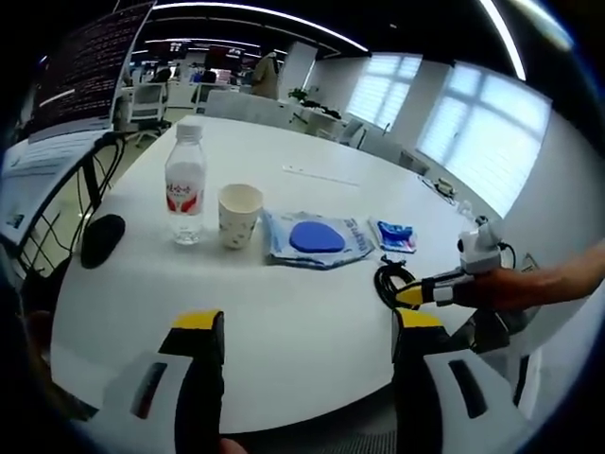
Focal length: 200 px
what is distance of pixel (434, 197) to the camera
A: 45.3 inches B: 21.9 inches
=> A: 45.3 inches
Does pixel (233, 123) lie beyond 20 inches of the camera?
A: No B: Yes
=> B: Yes
I'd like the distance from the camera to pixel (334, 72).
A: 343.1 inches B: 179.6 inches
=> B: 179.6 inches
Which one is deeper in the image, pixel (378, 332) or pixel (392, 170)?
A: pixel (392, 170) B: pixel (378, 332)
=> A: pixel (392, 170)
